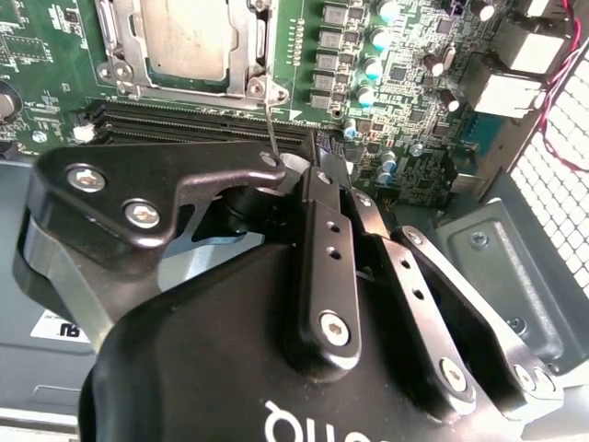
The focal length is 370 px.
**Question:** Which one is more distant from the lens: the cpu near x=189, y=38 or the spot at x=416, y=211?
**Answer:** The spot at x=416, y=211

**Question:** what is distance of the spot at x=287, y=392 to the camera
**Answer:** 6.1 centimetres

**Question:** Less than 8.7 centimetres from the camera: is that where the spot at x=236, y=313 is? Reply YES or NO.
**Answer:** YES

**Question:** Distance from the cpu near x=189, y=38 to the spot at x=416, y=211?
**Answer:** 17.0 centimetres

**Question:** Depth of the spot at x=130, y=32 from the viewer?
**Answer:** 17.4 centimetres

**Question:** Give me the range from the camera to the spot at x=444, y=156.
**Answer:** 21.7 centimetres

